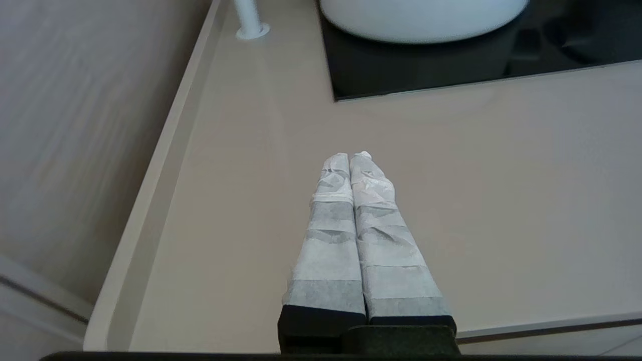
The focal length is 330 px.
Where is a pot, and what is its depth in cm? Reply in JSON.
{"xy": [421, 20], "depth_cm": 41.8}
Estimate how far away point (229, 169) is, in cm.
34.1
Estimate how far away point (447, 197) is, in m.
0.291
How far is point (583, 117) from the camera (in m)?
0.336
